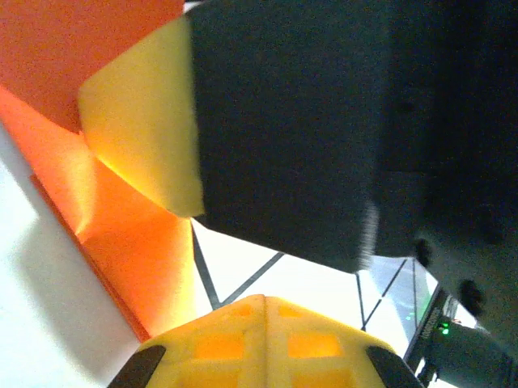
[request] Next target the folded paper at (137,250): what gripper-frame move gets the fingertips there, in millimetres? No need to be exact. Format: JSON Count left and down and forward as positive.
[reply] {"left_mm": 35, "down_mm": -19, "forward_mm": 4}
